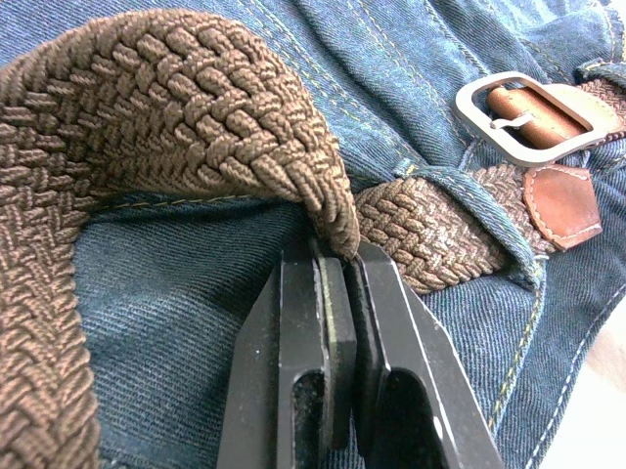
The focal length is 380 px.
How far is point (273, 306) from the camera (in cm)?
6.7
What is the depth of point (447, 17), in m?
0.160
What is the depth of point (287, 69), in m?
0.073
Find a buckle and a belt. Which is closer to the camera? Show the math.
Buckle: at (492, 131), depth ≈ 12.4 cm
Belt: at (172, 102), depth ≈ 7.0 cm
Depths: 7.0 < 12.4
Closer: belt
